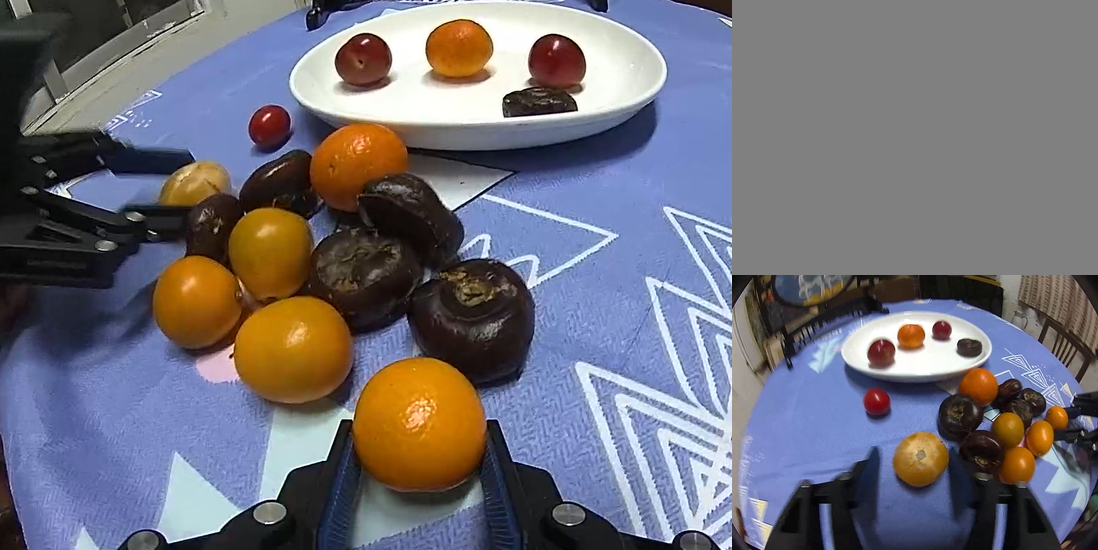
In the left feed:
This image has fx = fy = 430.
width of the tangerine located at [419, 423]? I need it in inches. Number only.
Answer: 1.3
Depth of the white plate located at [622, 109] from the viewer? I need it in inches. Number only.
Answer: 6.8
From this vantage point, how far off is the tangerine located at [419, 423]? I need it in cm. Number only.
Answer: 10.1
